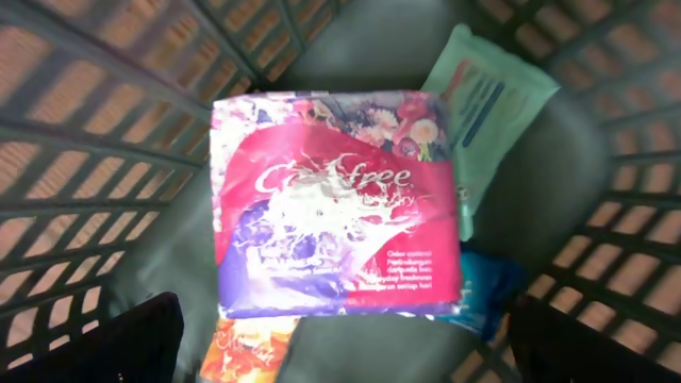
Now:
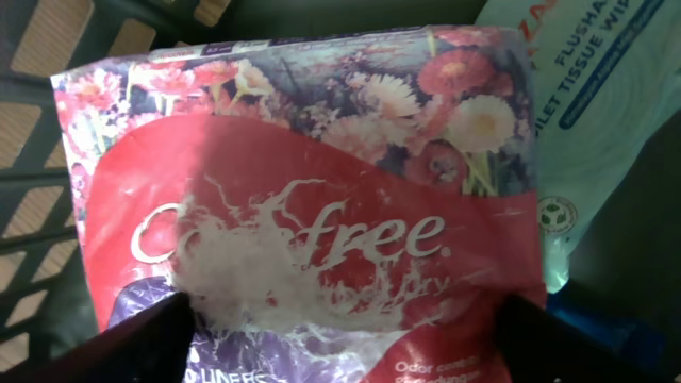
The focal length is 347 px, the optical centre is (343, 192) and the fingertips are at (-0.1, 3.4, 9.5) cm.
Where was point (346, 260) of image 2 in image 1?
[368, 185]
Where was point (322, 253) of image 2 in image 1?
[357, 183]
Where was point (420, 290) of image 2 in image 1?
[401, 202]
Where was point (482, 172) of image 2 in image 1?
[425, 151]
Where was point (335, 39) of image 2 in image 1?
[360, 93]
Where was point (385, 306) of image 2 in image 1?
[385, 204]
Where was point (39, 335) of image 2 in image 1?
[106, 291]
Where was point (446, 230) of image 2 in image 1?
[411, 175]
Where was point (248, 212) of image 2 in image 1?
[323, 166]
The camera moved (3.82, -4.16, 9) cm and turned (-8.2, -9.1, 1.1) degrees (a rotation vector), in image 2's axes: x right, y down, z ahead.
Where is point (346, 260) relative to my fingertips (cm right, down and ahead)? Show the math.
In image 1: (368, 185)
Lens distortion: small
With the camera's turn undone = (368, 185) rotated by (8.2, 9.1, -1.1) degrees = (425, 133)
Disparity in y = 133 - 260 = -127 px
Pixels from centre = 133 - 192 = -59 px
Depth = (focal length * move down - pixels from centre * move ahead) / disparity = (347 * (-4.16) - (-59) * 9) / (-127) = (-1443.52 - (-531)) / (-127) = -912.52 / (-127) = 7.2 cm
Right of the camera = (x - centre x) * depth / focal length = (346 - 343) * 7.2 / 347 = 0.1 cm
Down from the camera = (y - centre y) * depth / focal length = (260 - 192) * 7.2 / 347 = 1.4 cm
From the fingertips = (right, down, depth) - fingertips = (0.1, 1.4, 7.2) - (-0.1, 3.4, 9.5) = (0.2, -2.0, -2.3) cm
Would closing now pinch that exact spot? no
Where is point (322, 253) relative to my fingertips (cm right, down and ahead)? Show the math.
In image 1: (357, 183)
Lens distortion: small
With the camera's turn undone = (357, 183) rotated by (8.2, 9.1, -1.1) degrees = (413, 131)
Disparity in y = 131 - 253 = -122 px
Pixels from centre = 131 - 192 = -61 px
Depth = (focal length * move down - pixels from centre * move ahead) / disparity = (347 * (-4.16) - (-61) * 9) / (-122) = (-1443.52 - (-549)) / (-122) = -894.52 / (-122) = 7.3 cm
Right of the camera = (x - centre x) * depth / focal length = (322 - 343) * 7.3 / 347 = -0.4 cm
Down from the camera = (y - centre y) * depth / focal length = (253 - 192) * 7.3 / 347 = 1.3 cm
From the fingertips = (right, down, depth) - fingertips = (-0.4, 1.3, 7.3) - (-0.1, 3.4, 9.5) = (-0.3, -2.1, -2.2) cm
Would closing now pinch that exact spot? no
